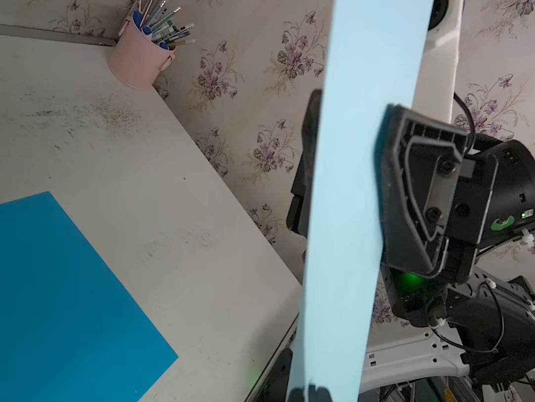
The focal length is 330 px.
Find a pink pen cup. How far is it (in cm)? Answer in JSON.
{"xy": [140, 60], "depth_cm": 69.5}
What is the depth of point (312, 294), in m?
0.092
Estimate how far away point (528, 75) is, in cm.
59.2
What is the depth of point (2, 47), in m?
0.552
